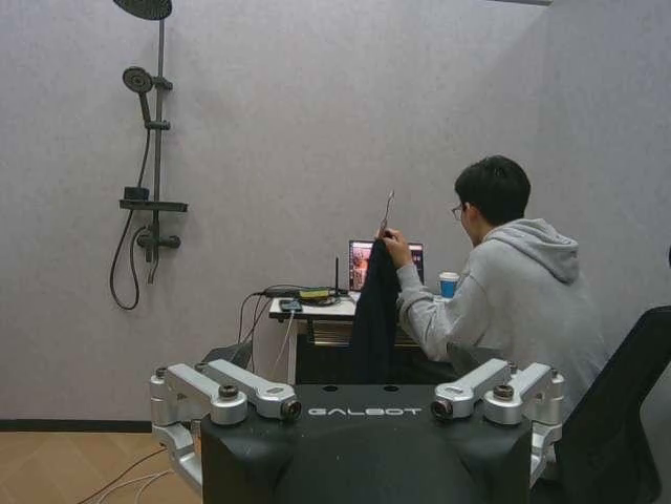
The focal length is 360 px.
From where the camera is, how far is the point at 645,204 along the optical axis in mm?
1246

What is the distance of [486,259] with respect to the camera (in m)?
0.923

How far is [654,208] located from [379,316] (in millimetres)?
1005

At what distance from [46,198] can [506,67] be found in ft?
7.765

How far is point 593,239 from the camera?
1457 mm

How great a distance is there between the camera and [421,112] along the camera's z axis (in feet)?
6.149

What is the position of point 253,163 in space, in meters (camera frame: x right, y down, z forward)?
(-0.405, -0.364, 1.787)

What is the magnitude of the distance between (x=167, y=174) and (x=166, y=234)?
287 millimetres

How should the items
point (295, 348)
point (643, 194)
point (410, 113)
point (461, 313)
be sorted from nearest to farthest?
point (461, 313) < point (643, 194) < point (295, 348) < point (410, 113)

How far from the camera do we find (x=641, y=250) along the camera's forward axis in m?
1.246

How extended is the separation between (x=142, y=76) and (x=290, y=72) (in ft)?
2.174

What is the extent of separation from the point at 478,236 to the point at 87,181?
1.726 m

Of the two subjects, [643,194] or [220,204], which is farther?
[220,204]

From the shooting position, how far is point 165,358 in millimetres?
1776

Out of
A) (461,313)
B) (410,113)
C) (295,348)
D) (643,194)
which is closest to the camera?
(461,313)

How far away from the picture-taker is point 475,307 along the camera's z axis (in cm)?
92.8

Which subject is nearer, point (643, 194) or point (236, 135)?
point (643, 194)

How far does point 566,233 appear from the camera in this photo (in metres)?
1.613

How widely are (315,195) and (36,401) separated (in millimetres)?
1667

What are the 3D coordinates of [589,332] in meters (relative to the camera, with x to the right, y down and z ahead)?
(0.615, 0.230, 0.884)

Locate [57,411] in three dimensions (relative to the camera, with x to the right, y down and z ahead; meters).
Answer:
(-1.350, 0.838, 1.748)

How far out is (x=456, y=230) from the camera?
191.5cm
